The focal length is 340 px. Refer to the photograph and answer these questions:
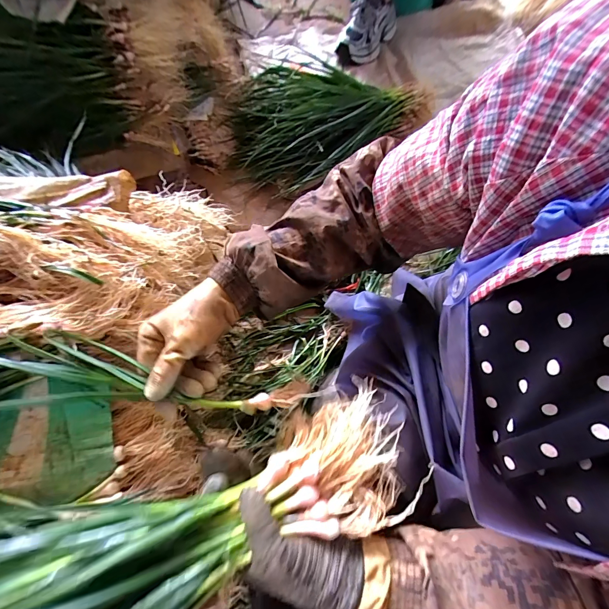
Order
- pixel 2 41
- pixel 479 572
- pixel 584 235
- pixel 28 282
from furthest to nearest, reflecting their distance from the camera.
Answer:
pixel 2 41 > pixel 28 282 > pixel 479 572 > pixel 584 235

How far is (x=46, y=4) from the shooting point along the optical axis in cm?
65.8

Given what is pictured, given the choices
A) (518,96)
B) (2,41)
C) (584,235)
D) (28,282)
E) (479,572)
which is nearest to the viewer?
(584,235)

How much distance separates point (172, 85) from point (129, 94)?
0.307 ft

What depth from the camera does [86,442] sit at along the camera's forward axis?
39.9 cm

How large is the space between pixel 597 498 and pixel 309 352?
591 mm

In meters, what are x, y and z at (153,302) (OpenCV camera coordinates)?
(-0.195, -0.003, 0.437)

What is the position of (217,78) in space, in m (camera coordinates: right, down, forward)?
(-0.196, -0.510, 0.764)

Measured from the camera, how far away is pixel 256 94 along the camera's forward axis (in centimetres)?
80.3

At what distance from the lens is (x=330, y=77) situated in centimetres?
80.0

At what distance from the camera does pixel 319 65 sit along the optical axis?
0.78 m

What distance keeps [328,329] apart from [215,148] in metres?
0.53

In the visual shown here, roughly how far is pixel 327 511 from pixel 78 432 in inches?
12.10

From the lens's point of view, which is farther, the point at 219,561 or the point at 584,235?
the point at 219,561

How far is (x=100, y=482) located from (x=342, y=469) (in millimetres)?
300

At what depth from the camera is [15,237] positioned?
37.2 cm

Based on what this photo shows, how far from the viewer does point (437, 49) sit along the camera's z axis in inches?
38.73

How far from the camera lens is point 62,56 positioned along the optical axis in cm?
65.2

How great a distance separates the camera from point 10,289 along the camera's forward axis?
1.229 ft

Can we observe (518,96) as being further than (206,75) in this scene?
No

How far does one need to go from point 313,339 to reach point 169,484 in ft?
1.35

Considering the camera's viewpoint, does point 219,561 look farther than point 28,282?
No

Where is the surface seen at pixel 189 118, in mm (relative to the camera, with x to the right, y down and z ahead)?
(-266, -429, 783)
